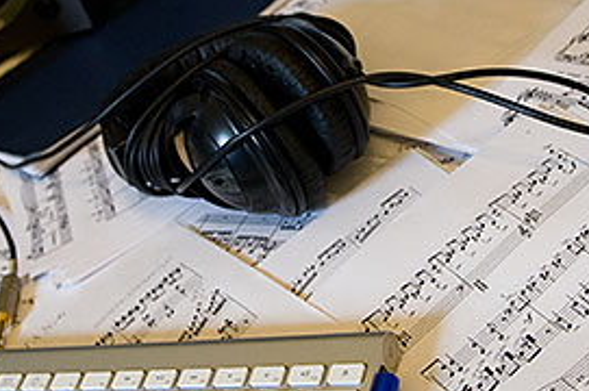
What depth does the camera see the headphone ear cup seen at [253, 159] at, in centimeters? 71.6 centimeters.
